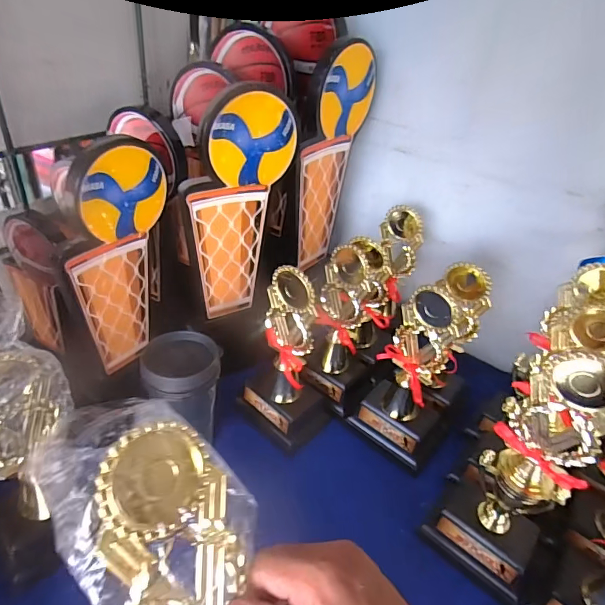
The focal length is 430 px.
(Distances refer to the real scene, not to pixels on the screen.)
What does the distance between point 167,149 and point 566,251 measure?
0.55 m

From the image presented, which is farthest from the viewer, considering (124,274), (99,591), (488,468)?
(124,274)

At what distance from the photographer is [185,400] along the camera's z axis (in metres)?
0.47

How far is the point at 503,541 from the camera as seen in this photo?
468mm

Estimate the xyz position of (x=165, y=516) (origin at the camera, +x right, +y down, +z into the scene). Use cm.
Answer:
(-7.4, 11.6, 23.4)

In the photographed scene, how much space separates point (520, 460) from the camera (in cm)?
42.0

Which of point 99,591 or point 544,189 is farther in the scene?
point 544,189

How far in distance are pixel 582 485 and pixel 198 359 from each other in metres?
0.39

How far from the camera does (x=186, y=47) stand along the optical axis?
0.68m

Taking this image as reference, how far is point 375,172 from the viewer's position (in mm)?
712

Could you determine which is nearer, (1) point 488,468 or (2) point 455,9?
(1) point 488,468

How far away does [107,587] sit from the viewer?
0.21 m

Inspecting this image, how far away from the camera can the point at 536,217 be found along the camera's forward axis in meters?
0.61

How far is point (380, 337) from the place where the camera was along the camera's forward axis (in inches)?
26.79

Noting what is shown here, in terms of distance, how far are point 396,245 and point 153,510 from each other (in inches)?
21.29

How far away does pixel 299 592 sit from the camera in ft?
0.79

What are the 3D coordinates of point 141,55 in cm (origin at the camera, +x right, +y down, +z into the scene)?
(-22.7, -34.6, 60.9)

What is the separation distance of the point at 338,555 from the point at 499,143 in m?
0.56

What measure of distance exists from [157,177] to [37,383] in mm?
247

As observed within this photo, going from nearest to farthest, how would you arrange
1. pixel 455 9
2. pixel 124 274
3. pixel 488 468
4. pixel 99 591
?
pixel 99 591
pixel 488 468
pixel 124 274
pixel 455 9

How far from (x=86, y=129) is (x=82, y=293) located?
0.26 metres

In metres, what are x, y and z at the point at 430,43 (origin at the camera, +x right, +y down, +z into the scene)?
(0.175, -0.355, 0.593)
